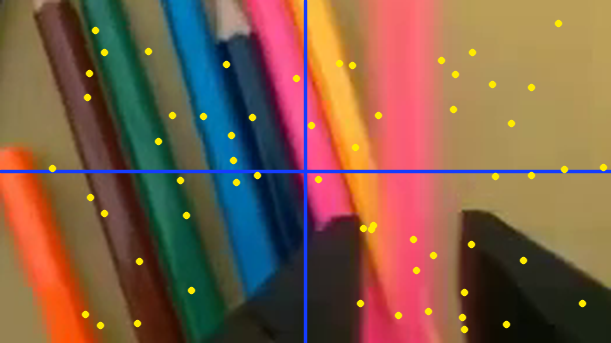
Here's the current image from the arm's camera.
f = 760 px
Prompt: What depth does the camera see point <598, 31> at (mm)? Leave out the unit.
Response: 146

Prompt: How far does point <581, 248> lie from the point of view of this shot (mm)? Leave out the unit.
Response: 142

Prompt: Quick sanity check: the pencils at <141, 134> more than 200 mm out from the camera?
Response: No.

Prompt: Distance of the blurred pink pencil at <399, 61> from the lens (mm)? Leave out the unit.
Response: 143

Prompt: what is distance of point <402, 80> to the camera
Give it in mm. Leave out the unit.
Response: 142

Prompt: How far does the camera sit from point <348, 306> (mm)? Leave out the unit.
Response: 79

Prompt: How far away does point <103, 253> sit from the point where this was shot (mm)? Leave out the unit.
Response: 139

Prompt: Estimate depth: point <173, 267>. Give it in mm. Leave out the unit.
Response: 134

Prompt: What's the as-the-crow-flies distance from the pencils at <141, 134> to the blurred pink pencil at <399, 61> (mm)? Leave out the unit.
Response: 50

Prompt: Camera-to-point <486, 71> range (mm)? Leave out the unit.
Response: 144

